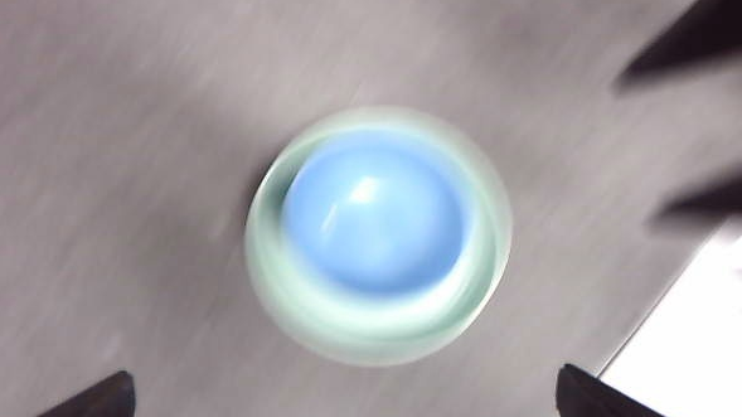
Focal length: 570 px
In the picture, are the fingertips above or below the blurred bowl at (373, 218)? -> below
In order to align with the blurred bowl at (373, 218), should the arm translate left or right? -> right
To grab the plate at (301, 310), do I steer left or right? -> left
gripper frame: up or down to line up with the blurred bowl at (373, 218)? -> down
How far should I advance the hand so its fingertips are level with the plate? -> approx. 0.300 m
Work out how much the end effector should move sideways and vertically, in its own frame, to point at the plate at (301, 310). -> 0.038 m to the left; 0.134 m down
